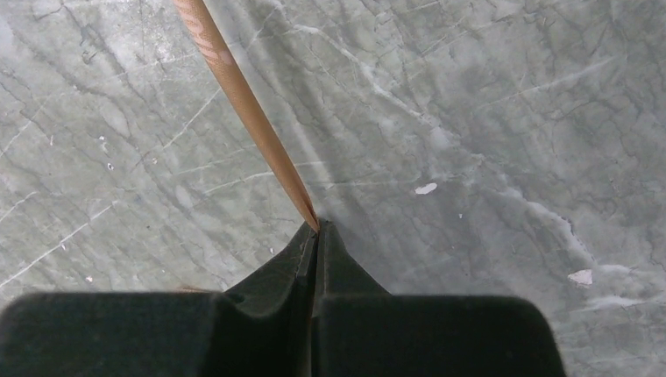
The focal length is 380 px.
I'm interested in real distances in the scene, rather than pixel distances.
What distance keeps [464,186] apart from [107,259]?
15.3 cm

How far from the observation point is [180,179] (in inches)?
5.92

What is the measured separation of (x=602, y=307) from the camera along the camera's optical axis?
0.16 meters

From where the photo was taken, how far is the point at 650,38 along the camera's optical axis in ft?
0.40

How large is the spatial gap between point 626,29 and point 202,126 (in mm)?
149

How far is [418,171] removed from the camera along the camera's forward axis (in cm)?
14.2

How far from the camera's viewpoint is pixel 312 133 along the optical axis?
0.14m

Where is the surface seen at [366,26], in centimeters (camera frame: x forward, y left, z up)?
(12.7, -1.1, 5.5)

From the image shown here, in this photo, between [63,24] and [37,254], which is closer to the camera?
[63,24]

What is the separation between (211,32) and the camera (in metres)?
0.12

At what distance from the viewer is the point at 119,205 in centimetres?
15.6

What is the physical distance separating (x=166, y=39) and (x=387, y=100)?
0.08 meters

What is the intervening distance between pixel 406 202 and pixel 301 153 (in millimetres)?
44

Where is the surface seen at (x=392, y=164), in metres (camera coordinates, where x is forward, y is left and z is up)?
(0.142, -0.022, 0.009)

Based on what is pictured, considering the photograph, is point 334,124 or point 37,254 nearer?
point 334,124

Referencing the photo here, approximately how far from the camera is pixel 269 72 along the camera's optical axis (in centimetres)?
13.4

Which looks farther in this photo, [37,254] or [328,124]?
[37,254]

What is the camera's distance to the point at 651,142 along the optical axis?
0.13 metres

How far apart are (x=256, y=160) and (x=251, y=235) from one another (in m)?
0.03

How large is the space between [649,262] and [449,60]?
0.374 feet

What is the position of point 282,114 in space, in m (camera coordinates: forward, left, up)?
(0.139, 0.018, 0.027)
